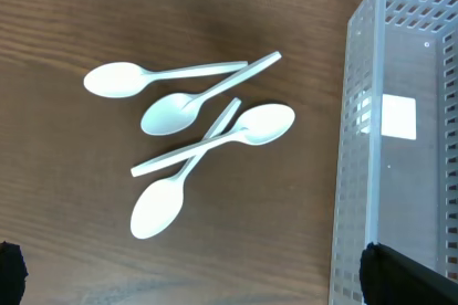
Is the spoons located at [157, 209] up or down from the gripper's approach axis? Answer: down
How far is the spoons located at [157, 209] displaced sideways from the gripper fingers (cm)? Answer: 2.7 cm to the left
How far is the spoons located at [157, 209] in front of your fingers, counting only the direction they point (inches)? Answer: roughly 7.9 in
